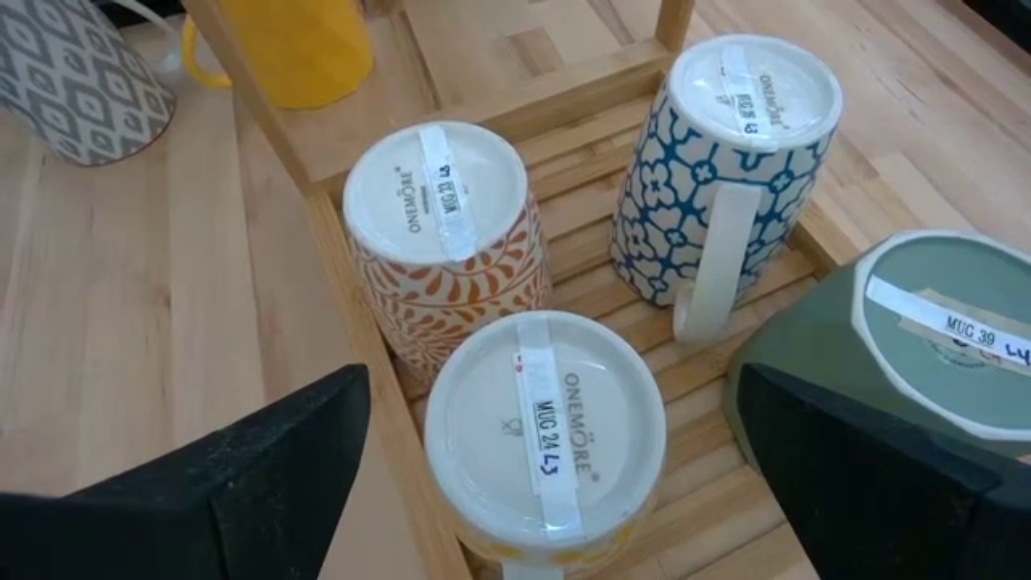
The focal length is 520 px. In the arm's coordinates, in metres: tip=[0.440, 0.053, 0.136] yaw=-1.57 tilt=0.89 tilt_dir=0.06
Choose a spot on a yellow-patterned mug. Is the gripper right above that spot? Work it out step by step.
Yellow-patterned mug: pixel (545, 422)
Where the gripper would land: (561, 425)
Gap right in the picture ≈ -0.004 m
Gap up in the picture ≈ 0.000 m
Picture right, in the arm's axes = (cos(yaw), sin(yaw)) = (cos(-1.57), sin(-1.57)) = (0.001, -1.000)
Picture up, in the arm's axes = (-sin(yaw), cos(yaw)) = (1.000, 0.001)
Move = gap right × picture right + gap up × picture up = -0.004 × (0.001, -1.000) + 0.000 × (1.000, 0.001) = (0.000, 0.004) m
New position = tip + move = (0.440, 0.053) + (0.000, 0.004) = (0.440, 0.057) m
Distance to move = √(0.000² + 0.004²) = 0.004 m
Lined up (within 0.02 m)? 0.004 < 0.02, so yes
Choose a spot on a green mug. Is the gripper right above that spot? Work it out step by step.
Green mug: pixel (933, 363)
Where the gripper would land: (561, 425)
Gap right in the picture ≈ 0.111 m
Gap up in the picture ≈ 0.020 m
Picture right, in the arm's axes = (cos(yaw), sin(yaw)) = (cos(-1.57), sin(-1.57)) = (0.001, -1.000)
Picture up, in the arm's axes = (-sin(yaw), cos(yaw)) = (1.000, 0.001)
Move = gap right × picture right + gap up × picture up = 0.111 × (0.001, -1.000) + 0.020 × (1.000, 0.001) = (0.020, -0.111) m
New position = tip + move = (0.440, 0.053) + (0.020, -0.111) = (0.460, -0.058) m
Distance to move = √(0.020² + (-0.111)²) = 0.113 m
Lined up (within 0.02 m)? 0.113 ≥ 0.02, so no
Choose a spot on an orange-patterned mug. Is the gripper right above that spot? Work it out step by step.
Orange-patterned mug: pixel (438, 210)
Where the gripper would land: (561, 425)
Gap right in the picture ≈ -0.038 m
Gap up in the picture ≈ 0.074 m
Picture right, in the arm's axes = (cos(yaw), sin(yaw)) = (cos(-1.57), sin(-1.57)) = (0.001, -1.000)
Picture up, in the arm's axes = (-sin(yaw), cos(yaw)) = (1.000, 0.001)
Move = gap right × picture right + gap up × picture up = -0.038 × (0.001, -1.000) + 0.074 × (1.000, 0.001) = (0.074, 0.038) m
New position = tip + move = (0.440, 0.053) + (0.074, 0.038) = (0.514, 0.091) m
Distance to move = √(0.074² + 0.038²) = 0.083 m
Lined up (within 0.02 m)? 0.083 ≥ 0.02, so no
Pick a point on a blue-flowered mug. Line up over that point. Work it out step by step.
Blue-flowered mug: pixel (733, 145)
Where the gripper would land: (561, 425)
Gap right in the picture ≈ 0.066 m
Gap up in the picture ≈ 0.100 m
Picture right, in the arm's axes = (cos(yaw), sin(yaw)) = (cos(-1.57), sin(-1.57)) = (0.001, -1.000)
Picture up, in the arm's axes = (-sin(yaw), cos(yaw)) = (1.000, 0.001)
Move = gap right × picture right + gap up × picture up = 0.066 × (0.001, -1.000) + 0.100 × (1.000, 0.001) = (0.100, -0.066) m
New position = tip + move = (0.440, 0.053) + (0.100, -0.066) = (0.540, -0.013) m
Distance to move = √(0.100² + (-0.066)²) = 0.120 m
Lined up already (within 0.02 m)? 0.120 ≥ 0.02, so no
